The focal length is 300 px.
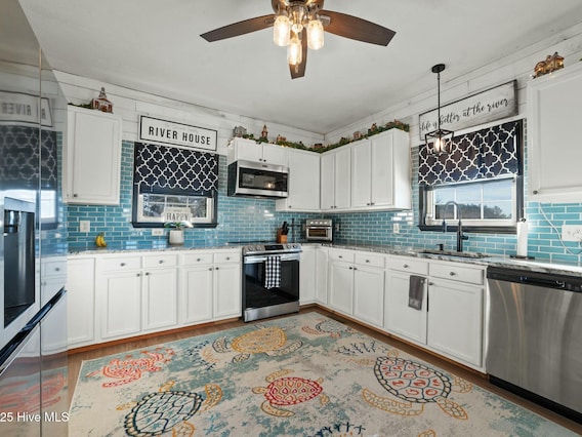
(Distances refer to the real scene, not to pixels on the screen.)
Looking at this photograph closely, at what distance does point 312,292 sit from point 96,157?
302cm

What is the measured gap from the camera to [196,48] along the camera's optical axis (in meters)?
2.67

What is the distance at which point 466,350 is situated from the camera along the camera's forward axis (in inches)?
94.2

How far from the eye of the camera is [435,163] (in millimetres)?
3235

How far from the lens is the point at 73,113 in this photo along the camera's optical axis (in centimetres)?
297

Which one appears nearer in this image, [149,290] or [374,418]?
[374,418]

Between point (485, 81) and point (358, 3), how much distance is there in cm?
163

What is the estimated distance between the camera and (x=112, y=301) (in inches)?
117

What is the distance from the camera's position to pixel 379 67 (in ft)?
9.46

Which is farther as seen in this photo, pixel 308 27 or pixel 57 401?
pixel 308 27

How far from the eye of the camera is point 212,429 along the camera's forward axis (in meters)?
1.77

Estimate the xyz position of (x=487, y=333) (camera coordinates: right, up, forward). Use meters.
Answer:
(1.53, -0.90, 2.23)

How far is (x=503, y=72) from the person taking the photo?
2.67 meters

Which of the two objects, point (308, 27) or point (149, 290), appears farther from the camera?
point (149, 290)

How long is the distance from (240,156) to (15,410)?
11.2 ft

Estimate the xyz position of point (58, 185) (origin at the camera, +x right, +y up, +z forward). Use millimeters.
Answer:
(-1012, 146, 1340)

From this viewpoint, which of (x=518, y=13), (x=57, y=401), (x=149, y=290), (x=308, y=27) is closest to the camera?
(x=57, y=401)

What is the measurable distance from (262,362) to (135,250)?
5.51ft

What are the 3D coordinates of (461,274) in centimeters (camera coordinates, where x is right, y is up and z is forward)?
(144, -47, 244)

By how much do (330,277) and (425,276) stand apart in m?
1.47

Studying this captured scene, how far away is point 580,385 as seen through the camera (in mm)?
1744

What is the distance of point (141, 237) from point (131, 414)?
210 centimetres

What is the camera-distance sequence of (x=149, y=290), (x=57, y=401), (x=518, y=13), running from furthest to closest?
1. (x=149, y=290)
2. (x=518, y=13)
3. (x=57, y=401)
